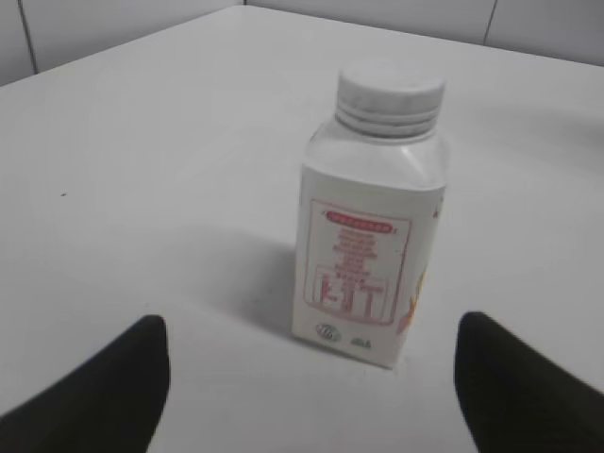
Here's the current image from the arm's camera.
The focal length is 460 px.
Lining my fingers up with the bottle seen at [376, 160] takes a sideways move of 24 mm to the right.
In the gripper frame, the vertical correction needed to align with the bottle is 33 mm up.
Projected onto the approach axis, the distance from the fingertips to the bottle comes to 64 mm.
